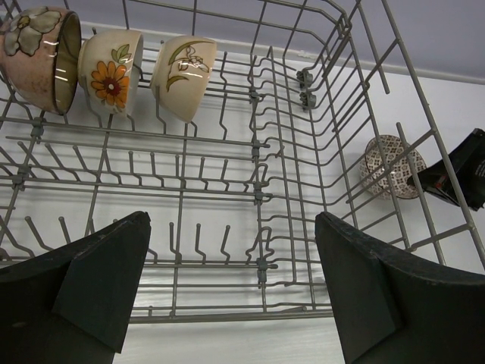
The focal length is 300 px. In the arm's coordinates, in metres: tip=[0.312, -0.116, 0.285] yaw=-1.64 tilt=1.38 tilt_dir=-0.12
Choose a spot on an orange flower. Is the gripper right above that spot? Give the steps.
Orange flower: pixel (110, 83)
Spot straight below the gripper: (194, 294)
Offset right in the image ≈ -0.123 m
Offset up in the image ≈ 0.215 m
Image right, in the arm's axes = (cos(yaw), sin(yaw)) = (cos(-1.64), sin(-1.64)) = (-0.069, -0.998)
Image up, in the arm's axes = (-sin(yaw), cos(yaw)) = (0.998, -0.069)
Move = offset right · image right + offset up · image up = -0.123 · (-0.069, -0.998) + 0.215 · (0.998, -0.069) = (0.223, 0.108) m
Goal = tip + move = (0.312, -0.116) + (0.223, 0.108) = (0.535, -0.008) m
Length of the move = √(0.223² + 0.108²) = 0.248 m
Lined up (within 0.02 m)? 0.248 ≥ 0.02, so no
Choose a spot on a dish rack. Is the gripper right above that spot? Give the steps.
Dish rack: pixel (233, 185)
Spot straight below the gripper: (194, 294)
Offset right in the image ≈ 0.045 m
Offset up in the image ≈ 0.149 m
Image right, in the arm's axes = (cos(yaw), sin(yaw)) = (cos(-1.64), sin(-1.64)) = (-0.069, -0.998)
Image up, in the arm's axes = (-sin(yaw), cos(yaw)) = (0.998, -0.069)
Move = offset right · image right + offset up · image up = 0.045 · (-0.069, -0.998) + 0.149 · (0.998, -0.069) = (0.146, -0.055) m
Goal = tip + move = (0.312, -0.116) + (0.146, -0.055) = (0.458, -0.171) m
Length of the move = √(0.146² + (-0.055)²) = 0.156 m
Lined up (within 0.02 m)? 0.156 ≥ 0.02, so no
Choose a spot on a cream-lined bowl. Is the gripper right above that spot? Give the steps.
Cream-lined bowl: pixel (186, 60)
Spot straight below the gripper: (194, 294)
Offset right in the image ≈ -0.038 m
Offset up in the image ≈ 0.243 m
Image right, in the arm's axes = (cos(yaw), sin(yaw)) = (cos(-1.64), sin(-1.64)) = (-0.069, -0.998)
Image up, in the arm's axes = (-sin(yaw), cos(yaw)) = (0.998, -0.069)
Move = offset right · image right + offset up · image up = -0.038 · (-0.069, -0.998) + 0.243 · (0.998, -0.069) = (0.245, 0.021) m
Goal = tip + move = (0.312, -0.116) + (0.245, 0.021) = (0.557, -0.095) m
Length of the move = √(0.245² + 0.021²) = 0.246 m
Lined up (within 0.02 m)? 0.246 ≥ 0.02, so no
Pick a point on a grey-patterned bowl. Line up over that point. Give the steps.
Grey-patterned bowl: pixel (392, 147)
Spot straight below the gripper: (194, 294)
Offset right in the image ≈ 0.317 m
Offset up in the image ≈ 0.238 m
Image right, in the arm's axes = (cos(yaw), sin(yaw)) = (cos(-1.64), sin(-1.64)) = (-0.069, -0.998)
Image up, in the arm's axes = (-sin(yaw), cos(yaw)) = (0.998, -0.069)
Move = offset right · image right + offset up · image up = 0.317 · (-0.069, -0.998) + 0.238 · (0.998, -0.069) = (0.216, -0.333) m
Goal = tip + move = (0.312, -0.116) + (0.216, -0.333) = (0.528, -0.449) m
Length of the move = √(0.216² + (-0.333)²) = 0.397 m
Already lined up (within 0.02 m)? 0.397 ≥ 0.02, so no
